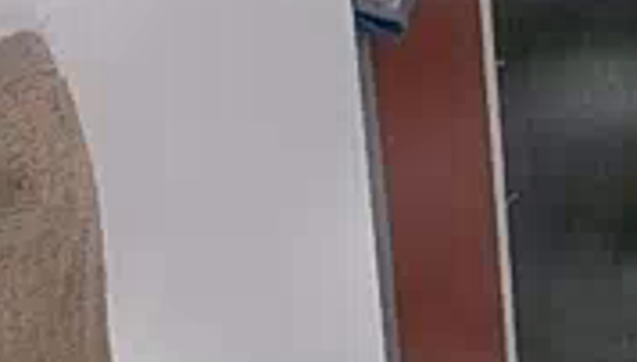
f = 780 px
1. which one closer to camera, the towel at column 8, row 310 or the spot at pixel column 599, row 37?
towel at column 8, row 310
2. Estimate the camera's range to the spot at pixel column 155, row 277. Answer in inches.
12.4
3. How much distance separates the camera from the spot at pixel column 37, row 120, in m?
0.240
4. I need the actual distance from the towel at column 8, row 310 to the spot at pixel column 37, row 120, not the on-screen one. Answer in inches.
2.5
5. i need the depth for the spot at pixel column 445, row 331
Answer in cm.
271.9
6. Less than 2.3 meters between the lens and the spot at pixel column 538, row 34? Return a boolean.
False
